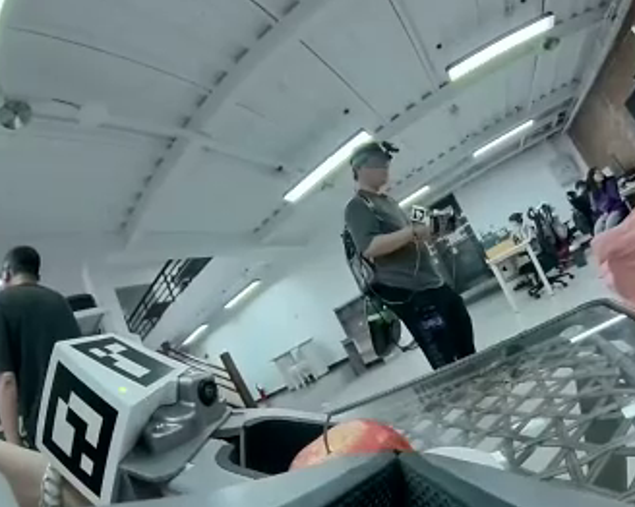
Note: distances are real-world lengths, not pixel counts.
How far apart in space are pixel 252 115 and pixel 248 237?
230.3cm

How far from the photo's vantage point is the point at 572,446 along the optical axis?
11.4cm

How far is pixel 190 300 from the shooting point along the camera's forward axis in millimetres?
5283

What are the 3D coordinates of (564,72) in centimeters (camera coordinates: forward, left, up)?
(345.1, -374.2, 324.5)

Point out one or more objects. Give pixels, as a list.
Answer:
- apple [351, 438]

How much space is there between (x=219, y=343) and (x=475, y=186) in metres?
5.570

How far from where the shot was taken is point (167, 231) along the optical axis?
3795 millimetres

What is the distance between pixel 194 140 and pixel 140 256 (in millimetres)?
1782

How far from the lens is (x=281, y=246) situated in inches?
197.17

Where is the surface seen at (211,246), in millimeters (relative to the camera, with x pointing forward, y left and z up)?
(4231, 1486, 115)

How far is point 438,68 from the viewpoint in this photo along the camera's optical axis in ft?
9.646

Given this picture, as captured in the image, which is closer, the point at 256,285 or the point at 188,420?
the point at 188,420

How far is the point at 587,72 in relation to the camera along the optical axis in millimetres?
3216

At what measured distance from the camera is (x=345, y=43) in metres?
2.357

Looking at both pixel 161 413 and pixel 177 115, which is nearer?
pixel 161 413

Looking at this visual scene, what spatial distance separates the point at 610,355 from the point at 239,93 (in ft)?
8.469

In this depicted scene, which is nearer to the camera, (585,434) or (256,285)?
(585,434)

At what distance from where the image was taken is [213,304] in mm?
5175
